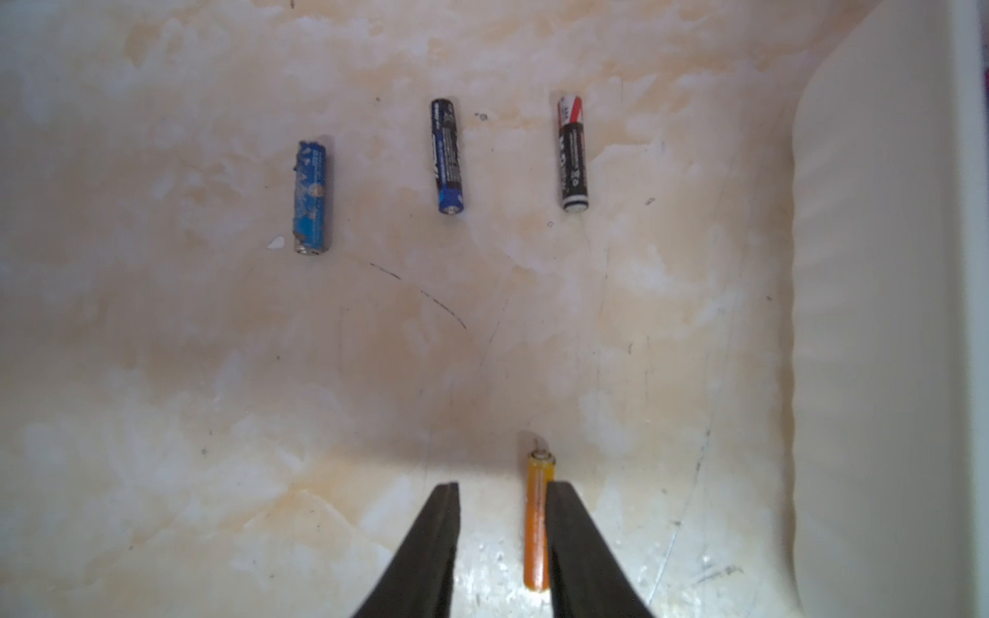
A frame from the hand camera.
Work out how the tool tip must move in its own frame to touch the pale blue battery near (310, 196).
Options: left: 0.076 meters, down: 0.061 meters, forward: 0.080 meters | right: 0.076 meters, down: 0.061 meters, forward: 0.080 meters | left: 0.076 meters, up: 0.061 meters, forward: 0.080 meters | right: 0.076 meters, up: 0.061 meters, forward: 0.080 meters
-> left: 0.076 meters, up: 0.061 meters, forward: 0.080 meters
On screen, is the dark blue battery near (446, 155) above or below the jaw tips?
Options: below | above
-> above
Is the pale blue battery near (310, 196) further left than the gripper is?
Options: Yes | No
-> Yes
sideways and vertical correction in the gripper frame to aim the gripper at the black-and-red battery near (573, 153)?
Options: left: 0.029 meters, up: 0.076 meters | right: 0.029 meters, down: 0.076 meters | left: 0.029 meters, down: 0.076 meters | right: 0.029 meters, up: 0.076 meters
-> right: 0.029 meters, up: 0.076 meters
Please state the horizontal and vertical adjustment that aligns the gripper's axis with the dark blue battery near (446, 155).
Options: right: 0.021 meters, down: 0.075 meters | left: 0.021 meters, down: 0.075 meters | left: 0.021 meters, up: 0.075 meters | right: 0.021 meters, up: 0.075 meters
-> left: 0.021 meters, up: 0.075 meters
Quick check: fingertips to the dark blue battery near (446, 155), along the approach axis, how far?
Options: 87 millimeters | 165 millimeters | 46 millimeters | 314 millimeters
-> 87 millimeters
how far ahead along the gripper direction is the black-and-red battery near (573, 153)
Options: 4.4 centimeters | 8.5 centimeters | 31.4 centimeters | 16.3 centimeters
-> 8.5 centimeters
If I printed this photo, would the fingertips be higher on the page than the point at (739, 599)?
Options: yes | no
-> yes
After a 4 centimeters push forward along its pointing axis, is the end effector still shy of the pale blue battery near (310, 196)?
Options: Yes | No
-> Yes
